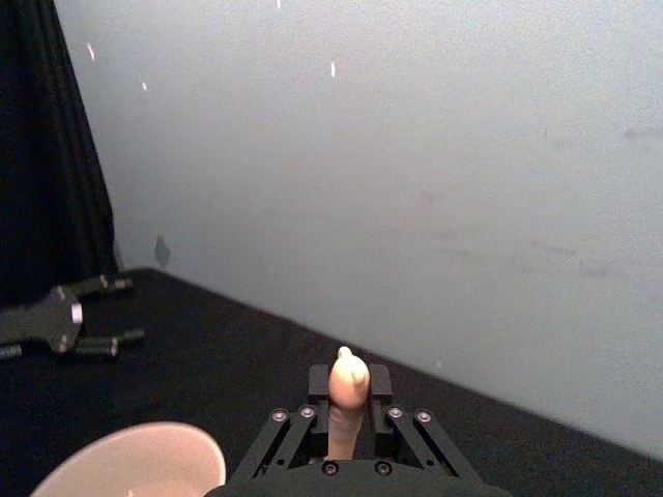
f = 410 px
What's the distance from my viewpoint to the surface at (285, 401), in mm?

461 millimeters from the camera.

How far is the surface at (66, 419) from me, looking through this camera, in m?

The camera is 0.449 meters from the surface at (66, 419).

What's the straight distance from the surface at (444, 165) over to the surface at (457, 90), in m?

The distance is about 0.073 meters.

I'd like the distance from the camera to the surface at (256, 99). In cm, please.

56.5 centimeters.

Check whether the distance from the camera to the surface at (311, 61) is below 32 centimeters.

no

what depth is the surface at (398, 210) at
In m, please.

Somewhere near 0.473 meters.

